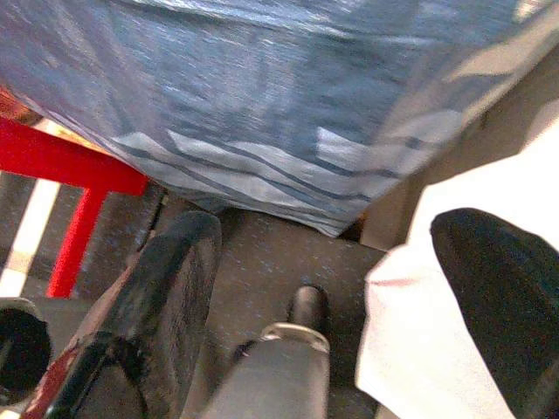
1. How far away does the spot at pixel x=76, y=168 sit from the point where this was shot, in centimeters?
49.9
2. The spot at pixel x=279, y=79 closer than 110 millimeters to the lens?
No.
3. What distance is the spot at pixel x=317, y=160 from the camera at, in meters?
0.280
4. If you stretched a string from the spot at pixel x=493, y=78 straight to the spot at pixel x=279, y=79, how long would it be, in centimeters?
13.1
